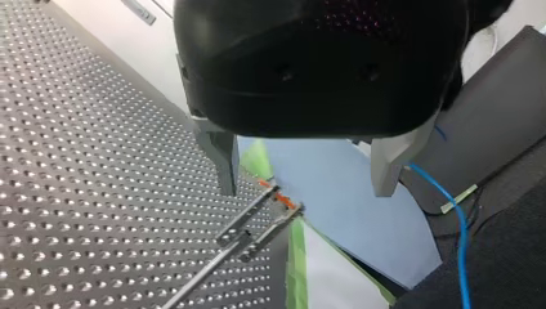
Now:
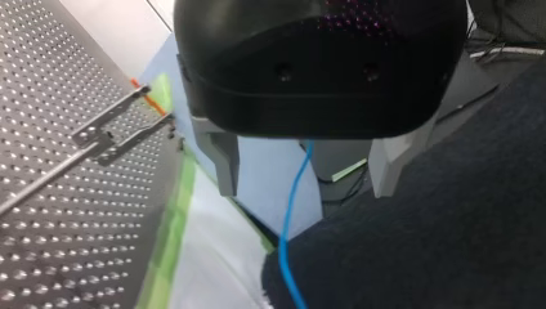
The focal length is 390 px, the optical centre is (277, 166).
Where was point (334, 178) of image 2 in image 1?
[443, 209]
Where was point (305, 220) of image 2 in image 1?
[422, 261]
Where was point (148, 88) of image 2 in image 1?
[277, 186]
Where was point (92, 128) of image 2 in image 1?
[232, 230]
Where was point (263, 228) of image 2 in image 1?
[379, 276]
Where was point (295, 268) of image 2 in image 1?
out of view
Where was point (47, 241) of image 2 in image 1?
out of view
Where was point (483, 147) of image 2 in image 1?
out of view
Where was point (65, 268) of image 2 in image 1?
out of view
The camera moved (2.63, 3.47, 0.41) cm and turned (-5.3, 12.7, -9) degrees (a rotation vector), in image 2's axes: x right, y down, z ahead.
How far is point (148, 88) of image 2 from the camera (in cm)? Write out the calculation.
In image 1: (277, 186)
Lens distortion: small
Without the rotation = (277, 186) rotated by (5.3, -12.7, 9) degrees = (189, 143)
Disparity in y = 143 - 88 = 55 px
Pixels from centre = 143 - 166 = -23 px
Depth = (focal length × move down - pixels from centre × move ahead) / disparity = (390 × 3.47 - (-23) × 0.41) / 55 = (1353.3 - (-9.43)) / 55 = 1362.73 / 55 = 24.8 cm
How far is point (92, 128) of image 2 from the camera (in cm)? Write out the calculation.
In image 1: (232, 230)
Lens distortion: small
Without the rotation = (232, 230) rotated by (5.3, -12.7, 9) degrees = (135, 181)
Disparity in y = 181 - 128 = 53 px
Pixels from centre = 181 - 166 = 15 px
Depth = (focal length × move down - pixels from centre × move ahead) / disparity = (390 × 3.47 - 15 × 0.41) / 53 = (1353.3 - 6.15) / 53 = 1347.15 / 53 = 25.4 cm
